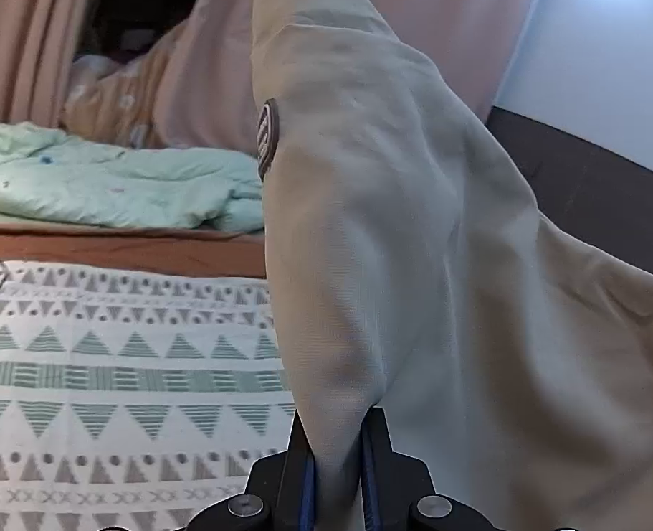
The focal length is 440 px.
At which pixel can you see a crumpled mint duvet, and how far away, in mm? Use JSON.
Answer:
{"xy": [75, 180], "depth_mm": 1098}

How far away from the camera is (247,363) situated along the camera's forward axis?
752 millimetres

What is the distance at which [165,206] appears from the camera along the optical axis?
1.149 m

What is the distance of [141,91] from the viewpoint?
1.469 m

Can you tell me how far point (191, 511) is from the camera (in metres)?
0.444

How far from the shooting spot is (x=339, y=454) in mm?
99

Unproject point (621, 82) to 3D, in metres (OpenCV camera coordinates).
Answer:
(1.176, -0.769, 1.384)

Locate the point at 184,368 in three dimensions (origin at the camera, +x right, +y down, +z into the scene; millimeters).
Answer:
(-232, 165, 680)

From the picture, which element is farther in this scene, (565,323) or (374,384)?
(565,323)

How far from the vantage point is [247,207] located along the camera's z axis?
1248 millimetres

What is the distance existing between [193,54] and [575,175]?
149.8cm

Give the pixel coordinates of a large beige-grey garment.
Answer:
(441, 265)

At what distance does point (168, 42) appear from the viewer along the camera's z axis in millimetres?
1530

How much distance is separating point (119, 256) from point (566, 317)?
914 millimetres

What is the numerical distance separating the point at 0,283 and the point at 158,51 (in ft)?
4.067

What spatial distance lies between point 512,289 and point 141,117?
1621 millimetres

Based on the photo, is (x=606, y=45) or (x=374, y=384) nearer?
(x=374, y=384)

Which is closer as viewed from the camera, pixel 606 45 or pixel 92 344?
pixel 92 344

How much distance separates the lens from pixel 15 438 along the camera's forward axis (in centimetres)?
42.1
